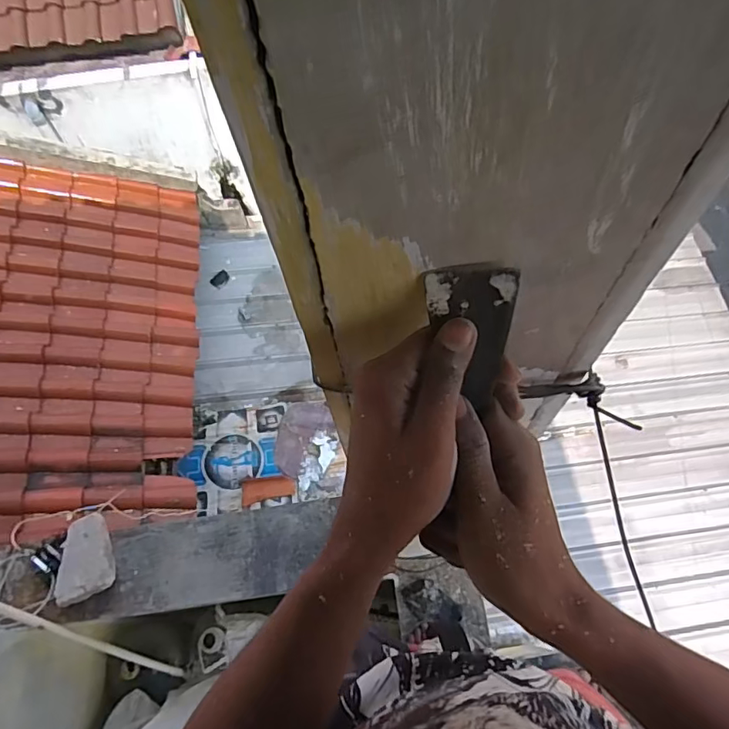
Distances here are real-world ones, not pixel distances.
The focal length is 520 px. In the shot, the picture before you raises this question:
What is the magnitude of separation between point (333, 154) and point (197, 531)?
57.25 inches

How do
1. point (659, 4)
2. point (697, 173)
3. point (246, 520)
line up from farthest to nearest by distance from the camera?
point (246, 520)
point (697, 173)
point (659, 4)

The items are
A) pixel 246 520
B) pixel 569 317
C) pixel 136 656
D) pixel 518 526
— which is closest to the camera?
pixel 518 526

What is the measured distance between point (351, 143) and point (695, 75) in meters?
0.116

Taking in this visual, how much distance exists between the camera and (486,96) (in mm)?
171

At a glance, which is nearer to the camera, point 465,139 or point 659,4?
point 659,4

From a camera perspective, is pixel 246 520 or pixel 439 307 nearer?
pixel 439 307

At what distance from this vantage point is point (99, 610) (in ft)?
4.610

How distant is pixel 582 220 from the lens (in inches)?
9.19

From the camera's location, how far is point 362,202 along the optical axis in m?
0.205

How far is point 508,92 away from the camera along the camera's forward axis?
0.559ft

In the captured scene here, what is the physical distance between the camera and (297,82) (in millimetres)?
156

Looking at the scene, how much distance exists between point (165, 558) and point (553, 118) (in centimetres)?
153.4

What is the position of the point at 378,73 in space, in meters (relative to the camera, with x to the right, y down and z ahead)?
(0.004, -0.088, 0.159)

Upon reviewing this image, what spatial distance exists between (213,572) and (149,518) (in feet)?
4.479

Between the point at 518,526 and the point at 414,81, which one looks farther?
the point at 518,526

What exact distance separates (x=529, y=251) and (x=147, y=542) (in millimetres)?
1468

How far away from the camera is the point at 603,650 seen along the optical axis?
0.259 meters

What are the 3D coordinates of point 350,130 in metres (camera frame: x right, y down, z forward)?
(-0.005, -0.078, 0.175)

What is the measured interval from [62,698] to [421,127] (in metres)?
2.051

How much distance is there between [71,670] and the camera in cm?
167.7

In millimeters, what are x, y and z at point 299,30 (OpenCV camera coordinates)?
(-18, -92, 144)

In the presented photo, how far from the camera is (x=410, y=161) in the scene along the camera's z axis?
19.0 cm
